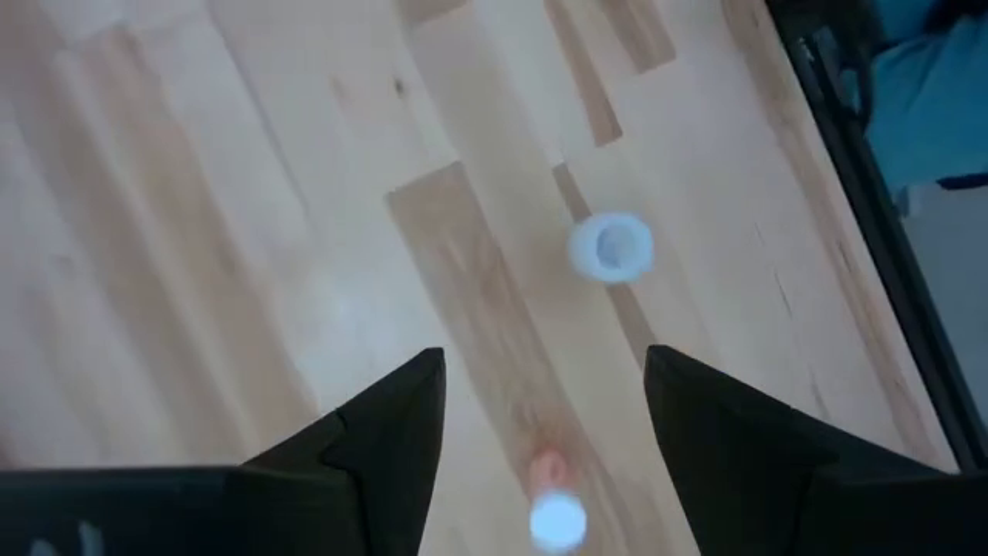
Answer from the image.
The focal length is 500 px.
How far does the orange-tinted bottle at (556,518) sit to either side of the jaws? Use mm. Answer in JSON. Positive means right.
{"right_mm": 16}
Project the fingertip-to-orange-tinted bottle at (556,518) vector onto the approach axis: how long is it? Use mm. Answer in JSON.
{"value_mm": 80}
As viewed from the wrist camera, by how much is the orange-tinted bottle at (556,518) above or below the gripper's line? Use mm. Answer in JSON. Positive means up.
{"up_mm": -122}
